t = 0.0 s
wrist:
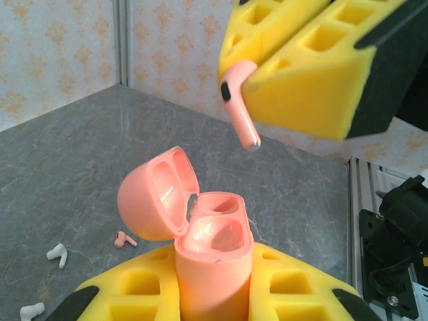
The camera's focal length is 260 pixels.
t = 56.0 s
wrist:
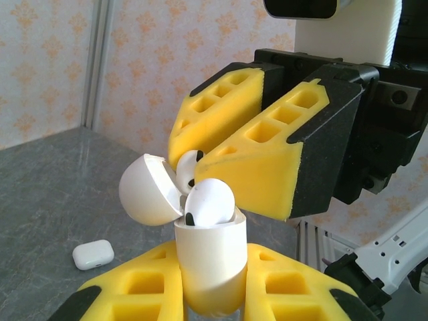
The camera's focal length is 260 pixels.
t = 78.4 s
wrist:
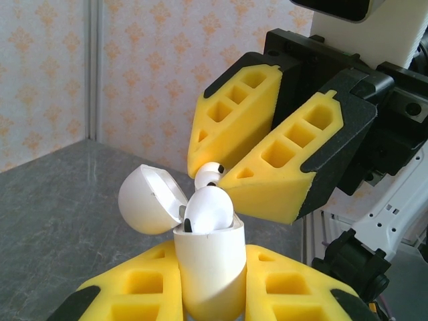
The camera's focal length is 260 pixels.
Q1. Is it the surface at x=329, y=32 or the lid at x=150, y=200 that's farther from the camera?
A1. surface at x=329, y=32

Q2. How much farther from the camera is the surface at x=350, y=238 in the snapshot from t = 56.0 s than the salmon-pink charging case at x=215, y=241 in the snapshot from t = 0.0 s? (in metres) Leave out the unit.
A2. 0.649

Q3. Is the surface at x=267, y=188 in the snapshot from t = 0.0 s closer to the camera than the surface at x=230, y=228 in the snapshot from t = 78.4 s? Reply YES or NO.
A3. NO

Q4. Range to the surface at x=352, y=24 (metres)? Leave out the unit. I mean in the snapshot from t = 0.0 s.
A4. 0.078

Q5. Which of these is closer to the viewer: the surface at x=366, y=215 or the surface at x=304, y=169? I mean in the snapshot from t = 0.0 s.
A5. surface at x=366, y=215

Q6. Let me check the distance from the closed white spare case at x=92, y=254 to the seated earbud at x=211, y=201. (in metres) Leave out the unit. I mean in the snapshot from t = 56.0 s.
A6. 0.413

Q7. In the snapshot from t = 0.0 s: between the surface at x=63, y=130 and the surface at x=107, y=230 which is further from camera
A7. surface at x=63, y=130

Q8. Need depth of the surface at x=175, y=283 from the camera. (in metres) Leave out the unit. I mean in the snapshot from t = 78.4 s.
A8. 0.065

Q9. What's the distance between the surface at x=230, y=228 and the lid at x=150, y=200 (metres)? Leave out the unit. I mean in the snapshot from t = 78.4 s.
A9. 0.024

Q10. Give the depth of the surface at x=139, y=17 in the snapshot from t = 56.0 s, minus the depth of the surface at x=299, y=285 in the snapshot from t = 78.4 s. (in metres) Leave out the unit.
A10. 0.628

